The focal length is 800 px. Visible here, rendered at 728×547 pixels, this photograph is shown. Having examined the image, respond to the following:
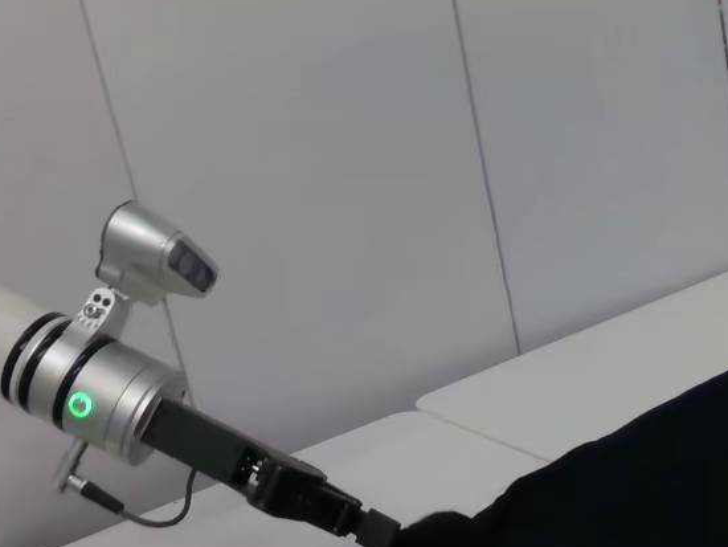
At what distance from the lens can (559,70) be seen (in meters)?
0.967

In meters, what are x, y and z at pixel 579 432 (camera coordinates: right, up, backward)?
(0.189, -0.140, -0.713)

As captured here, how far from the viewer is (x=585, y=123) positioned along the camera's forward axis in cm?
99.0

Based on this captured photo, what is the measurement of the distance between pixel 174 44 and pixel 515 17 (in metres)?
0.398

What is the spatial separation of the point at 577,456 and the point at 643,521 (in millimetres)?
107

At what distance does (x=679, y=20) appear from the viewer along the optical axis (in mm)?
1034

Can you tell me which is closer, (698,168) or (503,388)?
(503,388)

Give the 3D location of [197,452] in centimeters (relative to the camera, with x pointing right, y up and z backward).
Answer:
(-9.4, -10.1, -45.5)

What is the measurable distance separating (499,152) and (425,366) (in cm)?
26.5

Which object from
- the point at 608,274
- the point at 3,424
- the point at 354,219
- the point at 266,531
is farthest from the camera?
the point at 608,274

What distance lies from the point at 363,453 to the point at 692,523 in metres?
0.323

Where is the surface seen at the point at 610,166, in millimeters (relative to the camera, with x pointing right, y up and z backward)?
(308, 134, -1013)

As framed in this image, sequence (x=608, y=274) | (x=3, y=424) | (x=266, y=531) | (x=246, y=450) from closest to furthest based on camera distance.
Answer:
(x=246, y=450) → (x=266, y=531) → (x=3, y=424) → (x=608, y=274)

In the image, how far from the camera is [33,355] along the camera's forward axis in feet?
1.498

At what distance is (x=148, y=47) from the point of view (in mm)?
775

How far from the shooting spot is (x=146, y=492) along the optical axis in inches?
31.90

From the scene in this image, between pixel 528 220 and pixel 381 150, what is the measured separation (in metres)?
0.213

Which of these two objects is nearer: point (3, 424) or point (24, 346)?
point (24, 346)

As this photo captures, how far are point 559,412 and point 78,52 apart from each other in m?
0.564

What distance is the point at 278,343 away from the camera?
2.820 ft

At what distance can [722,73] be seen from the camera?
1.069 m

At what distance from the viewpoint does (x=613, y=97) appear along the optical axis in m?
1.003

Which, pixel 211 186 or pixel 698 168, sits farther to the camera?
pixel 698 168
